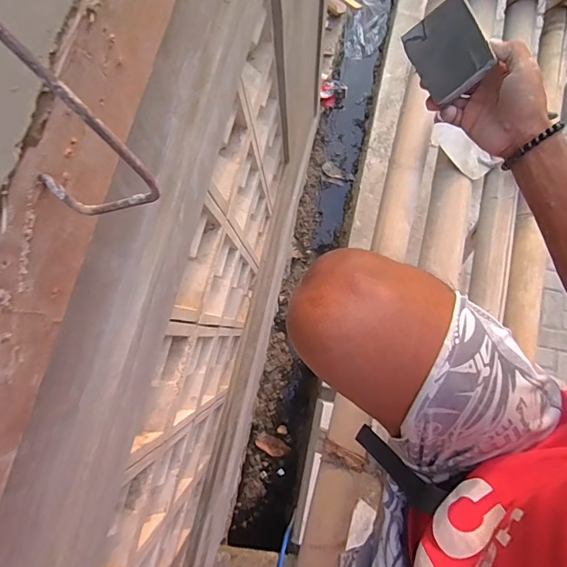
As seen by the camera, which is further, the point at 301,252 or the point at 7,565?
the point at 301,252

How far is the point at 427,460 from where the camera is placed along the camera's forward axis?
0.401m

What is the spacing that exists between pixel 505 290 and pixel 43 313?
63.5 cm

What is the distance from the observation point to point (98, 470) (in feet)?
1.453

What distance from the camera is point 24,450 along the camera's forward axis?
1.145 ft

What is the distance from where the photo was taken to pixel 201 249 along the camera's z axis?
2.386 ft

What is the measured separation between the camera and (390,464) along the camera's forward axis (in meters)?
0.460

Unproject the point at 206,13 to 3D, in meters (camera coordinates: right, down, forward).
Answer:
(-0.089, -0.317, 0.447)

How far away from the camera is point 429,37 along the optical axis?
39.4 cm

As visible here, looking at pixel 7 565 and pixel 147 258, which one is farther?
pixel 147 258

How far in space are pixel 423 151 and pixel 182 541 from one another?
1101 mm

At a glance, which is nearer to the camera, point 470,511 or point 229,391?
point 470,511

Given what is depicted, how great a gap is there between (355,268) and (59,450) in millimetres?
313

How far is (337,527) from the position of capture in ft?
2.018

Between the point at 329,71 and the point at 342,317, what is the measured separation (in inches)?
82.54

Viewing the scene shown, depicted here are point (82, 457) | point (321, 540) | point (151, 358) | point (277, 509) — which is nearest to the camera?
point (82, 457)

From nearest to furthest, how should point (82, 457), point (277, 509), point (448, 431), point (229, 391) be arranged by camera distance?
point (448, 431)
point (82, 457)
point (229, 391)
point (277, 509)

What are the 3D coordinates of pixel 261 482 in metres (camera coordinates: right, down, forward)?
(-0.104, 1.016, 2.188)

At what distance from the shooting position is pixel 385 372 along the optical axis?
300mm

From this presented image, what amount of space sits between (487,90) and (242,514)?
2.230m

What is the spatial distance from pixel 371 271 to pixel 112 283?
252 millimetres

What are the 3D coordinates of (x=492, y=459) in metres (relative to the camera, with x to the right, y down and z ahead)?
(0.189, 0.157, 0.369)

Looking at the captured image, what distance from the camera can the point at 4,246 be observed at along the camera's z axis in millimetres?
220
